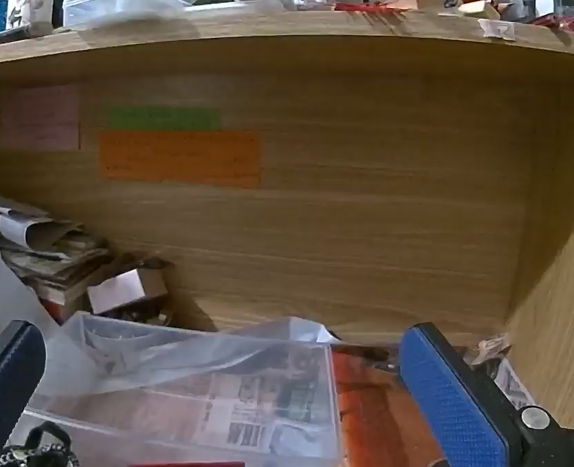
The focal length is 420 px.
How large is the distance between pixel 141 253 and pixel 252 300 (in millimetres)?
153

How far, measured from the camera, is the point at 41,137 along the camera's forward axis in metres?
0.492

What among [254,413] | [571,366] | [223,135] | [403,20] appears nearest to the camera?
[403,20]

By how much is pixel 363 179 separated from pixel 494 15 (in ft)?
0.853

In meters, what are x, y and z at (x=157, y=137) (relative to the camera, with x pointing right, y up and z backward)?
(-0.152, 0.113, -0.477)

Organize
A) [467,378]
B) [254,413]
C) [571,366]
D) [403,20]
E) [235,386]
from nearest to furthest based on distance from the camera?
1. [467,378]
2. [403,20]
3. [571,366]
4. [254,413]
5. [235,386]

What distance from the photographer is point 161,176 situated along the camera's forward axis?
0.488 meters

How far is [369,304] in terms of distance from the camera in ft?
1.634

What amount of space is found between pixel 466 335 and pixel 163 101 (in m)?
0.466

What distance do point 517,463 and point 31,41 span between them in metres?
0.343

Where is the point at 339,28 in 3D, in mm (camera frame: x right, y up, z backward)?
(33, 116, -223)

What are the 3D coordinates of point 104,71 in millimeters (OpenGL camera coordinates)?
(-193, 174, -402)

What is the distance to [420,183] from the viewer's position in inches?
17.86

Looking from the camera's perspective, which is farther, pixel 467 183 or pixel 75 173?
pixel 75 173

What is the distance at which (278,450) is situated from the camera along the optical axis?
34.4 centimetres

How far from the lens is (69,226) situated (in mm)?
495

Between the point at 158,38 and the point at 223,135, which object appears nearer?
the point at 158,38

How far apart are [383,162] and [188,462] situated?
350 mm

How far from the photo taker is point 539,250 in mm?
399

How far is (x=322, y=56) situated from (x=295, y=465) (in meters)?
0.297

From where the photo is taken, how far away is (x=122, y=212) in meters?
0.507

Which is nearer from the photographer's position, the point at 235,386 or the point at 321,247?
the point at 235,386

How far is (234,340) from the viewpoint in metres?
0.395
